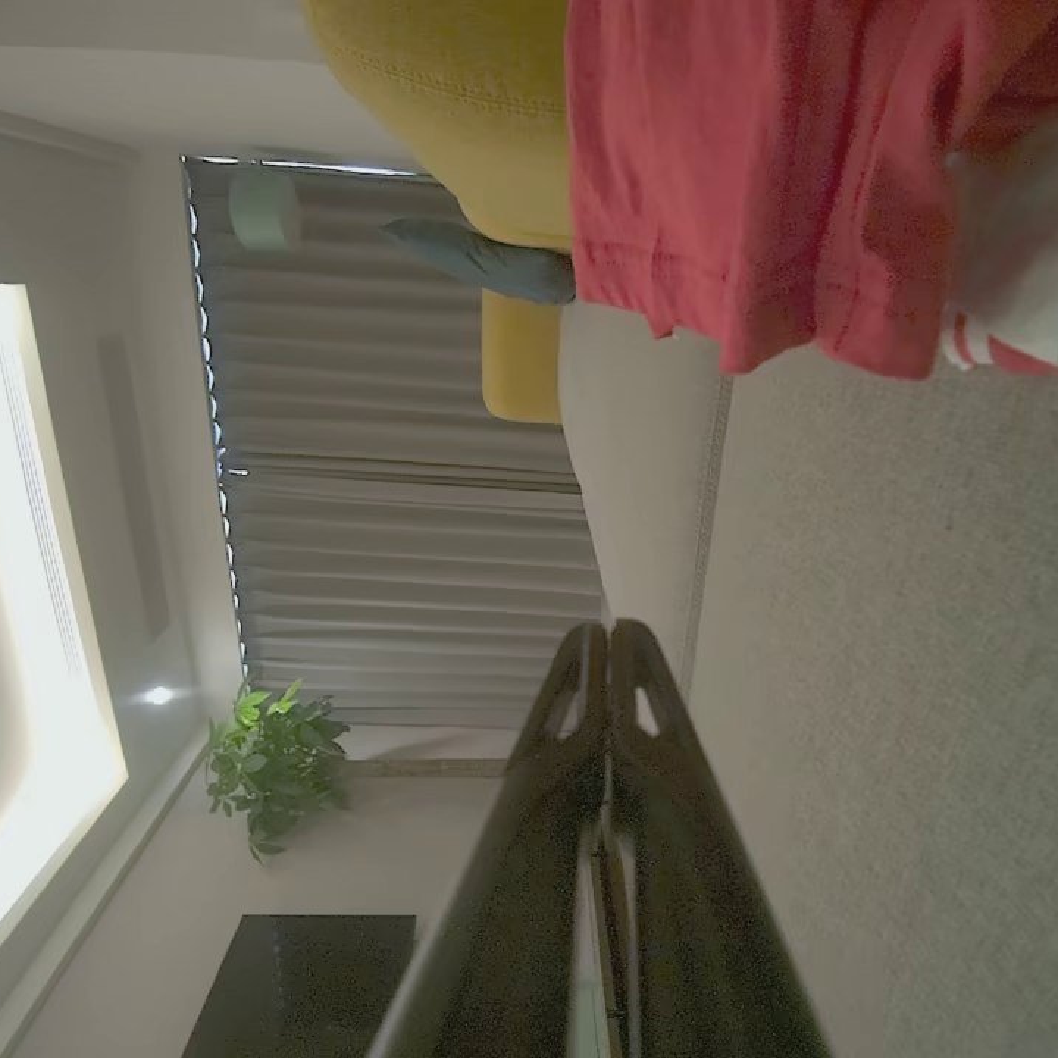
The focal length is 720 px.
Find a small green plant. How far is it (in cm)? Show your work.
Location: (269, 764)
Edges: (277, 691), (277, 851)
Size in the image = 851 - 691 = 160 px
Actual size ≈ 77.9 cm
Depth = focal length * actual size / size in the image = 720 * 77.9 / 160 = 350.6 cm
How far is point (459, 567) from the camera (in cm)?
414.0
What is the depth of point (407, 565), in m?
4.11
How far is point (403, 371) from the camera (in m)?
3.72
